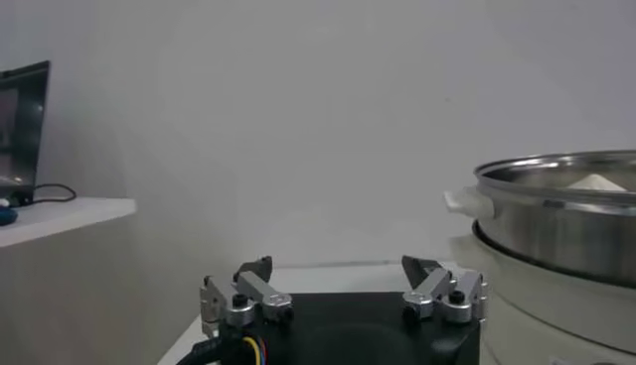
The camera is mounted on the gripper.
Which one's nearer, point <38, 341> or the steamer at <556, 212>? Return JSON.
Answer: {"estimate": "steamer at <556, 212>"}
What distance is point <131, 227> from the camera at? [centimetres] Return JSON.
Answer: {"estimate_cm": 75.0}
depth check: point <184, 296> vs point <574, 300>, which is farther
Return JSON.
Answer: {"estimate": "point <184, 296>"}
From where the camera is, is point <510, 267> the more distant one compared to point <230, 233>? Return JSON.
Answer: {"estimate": false}
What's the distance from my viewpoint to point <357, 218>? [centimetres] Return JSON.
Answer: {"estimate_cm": 69.1}
